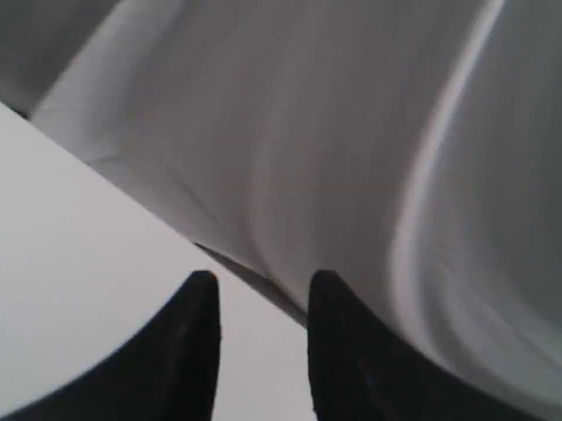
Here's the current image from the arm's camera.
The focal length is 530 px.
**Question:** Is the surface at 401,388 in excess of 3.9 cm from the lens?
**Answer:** Yes.

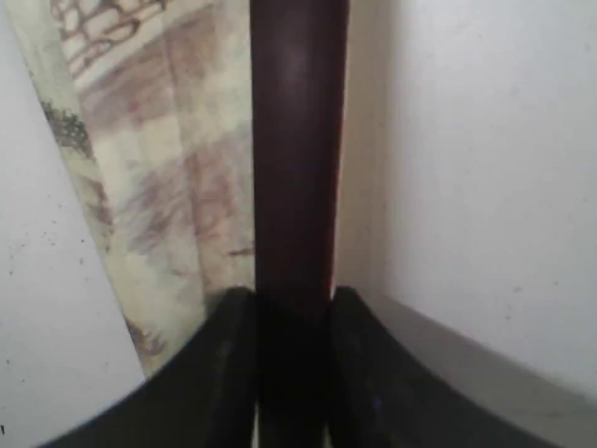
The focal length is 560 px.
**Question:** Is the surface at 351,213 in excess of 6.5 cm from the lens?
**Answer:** Yes.

